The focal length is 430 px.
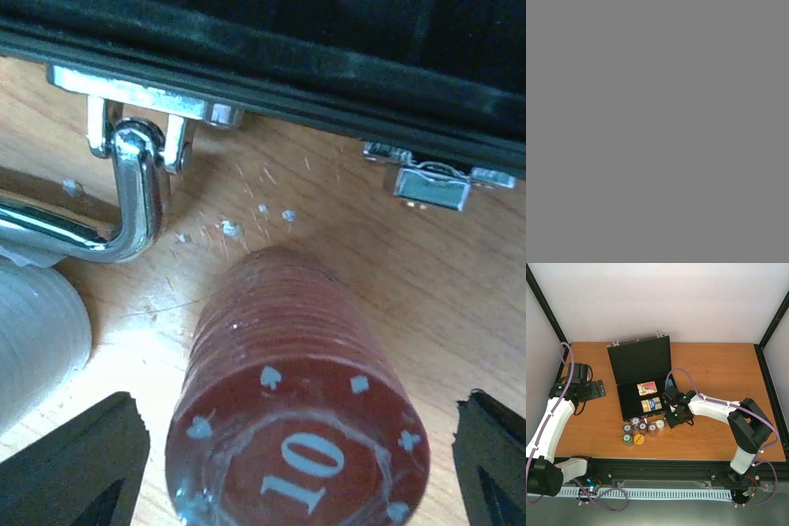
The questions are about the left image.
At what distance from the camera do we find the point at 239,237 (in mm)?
110

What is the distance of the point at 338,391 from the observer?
60mm

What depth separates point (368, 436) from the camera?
6.0 cm

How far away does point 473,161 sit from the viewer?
0.069 m

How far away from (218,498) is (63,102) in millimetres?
95

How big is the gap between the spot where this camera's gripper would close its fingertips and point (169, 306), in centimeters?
4.5

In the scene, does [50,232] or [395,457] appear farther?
[50,232]

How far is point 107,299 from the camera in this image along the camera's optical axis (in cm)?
11.8

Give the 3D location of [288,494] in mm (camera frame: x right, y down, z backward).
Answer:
(4, 34, -63)

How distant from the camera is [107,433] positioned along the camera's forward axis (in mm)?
73

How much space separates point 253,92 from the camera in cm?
6.8

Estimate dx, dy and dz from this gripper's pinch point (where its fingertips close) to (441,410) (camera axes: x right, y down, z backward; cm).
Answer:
(4.2, 0.7, -2.1)

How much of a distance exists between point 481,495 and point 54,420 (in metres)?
0.115

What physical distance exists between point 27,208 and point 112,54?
4.7cm

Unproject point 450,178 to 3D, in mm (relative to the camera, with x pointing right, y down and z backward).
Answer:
(33, -15, -73)

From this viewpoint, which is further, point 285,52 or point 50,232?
point 50,232

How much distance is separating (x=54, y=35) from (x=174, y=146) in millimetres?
25

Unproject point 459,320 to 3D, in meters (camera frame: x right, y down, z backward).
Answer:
(0.052, 0.015, -0.109)

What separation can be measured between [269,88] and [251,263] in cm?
4.7

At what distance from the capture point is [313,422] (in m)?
0.060

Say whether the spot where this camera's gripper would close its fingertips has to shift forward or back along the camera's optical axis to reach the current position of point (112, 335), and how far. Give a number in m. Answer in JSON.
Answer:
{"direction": "forward", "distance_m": 0.026}

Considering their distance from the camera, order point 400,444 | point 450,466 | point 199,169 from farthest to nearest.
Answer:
point 199,169
point 450,466
point 400,444

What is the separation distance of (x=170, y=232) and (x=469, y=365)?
0.286 feet

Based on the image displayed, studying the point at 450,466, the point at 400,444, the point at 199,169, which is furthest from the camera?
the point at 199,169

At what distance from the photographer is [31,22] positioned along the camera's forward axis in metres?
0.072

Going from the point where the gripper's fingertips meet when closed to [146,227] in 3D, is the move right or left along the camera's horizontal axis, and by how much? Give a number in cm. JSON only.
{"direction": "left", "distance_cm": 3.3}

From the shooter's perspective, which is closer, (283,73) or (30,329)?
(283,73)
